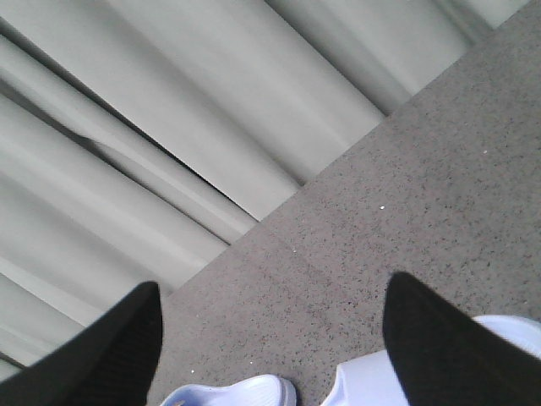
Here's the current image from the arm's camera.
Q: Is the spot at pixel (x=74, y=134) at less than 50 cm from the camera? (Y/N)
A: N.
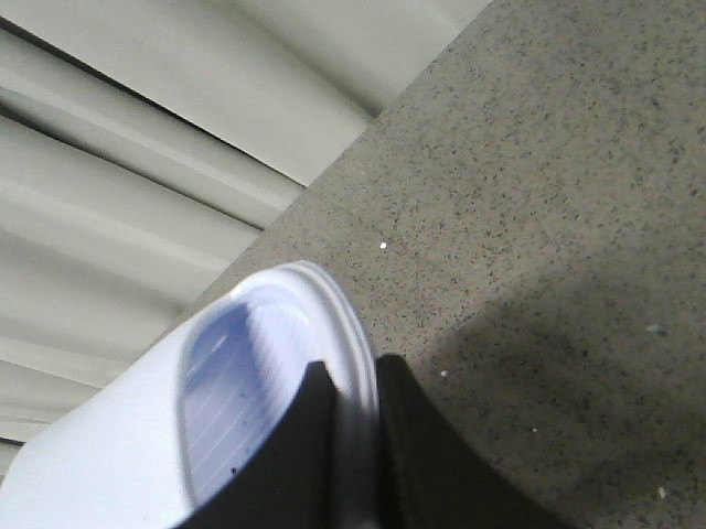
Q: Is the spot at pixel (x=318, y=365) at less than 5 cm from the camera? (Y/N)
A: N.
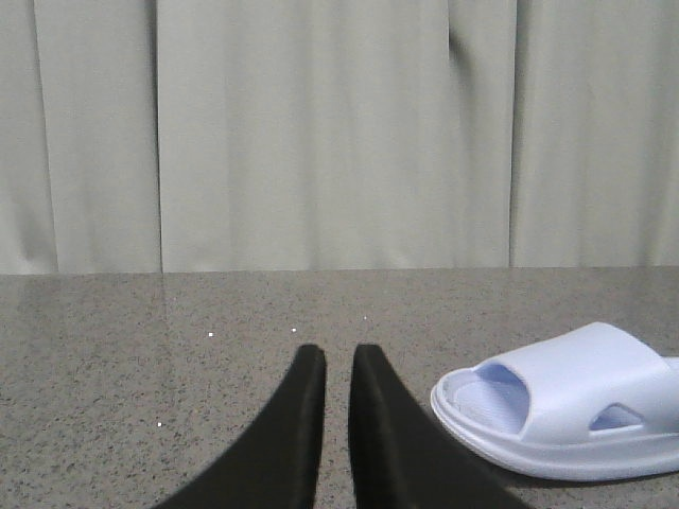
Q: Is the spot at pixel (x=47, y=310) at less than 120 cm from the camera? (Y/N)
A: Y.
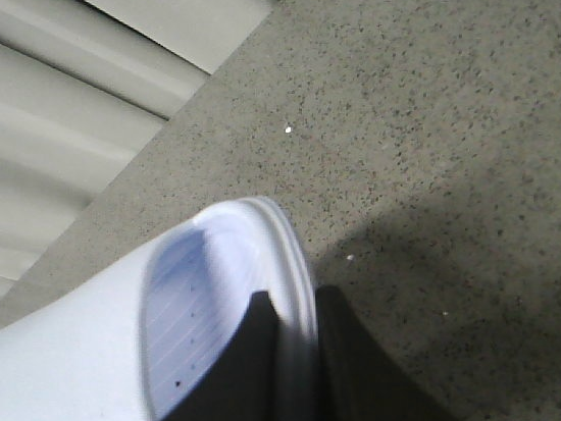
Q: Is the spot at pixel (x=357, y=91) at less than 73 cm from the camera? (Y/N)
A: Y.
